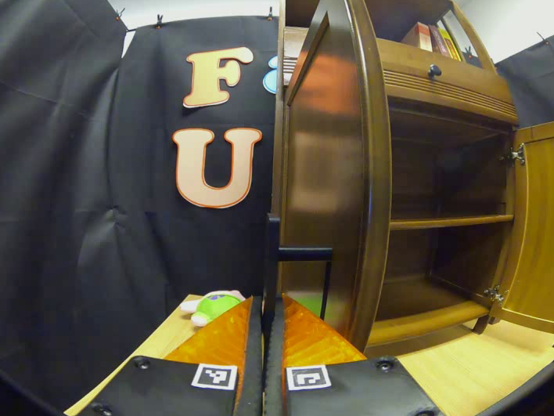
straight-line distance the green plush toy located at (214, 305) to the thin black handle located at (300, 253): 56 centimetres
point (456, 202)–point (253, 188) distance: 70 centimetres
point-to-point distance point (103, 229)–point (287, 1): 113 centimetres
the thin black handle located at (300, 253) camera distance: 13 centimetres
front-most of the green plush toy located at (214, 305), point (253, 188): the green plush toy located at (214, 305)
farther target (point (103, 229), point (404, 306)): point (103, 229)
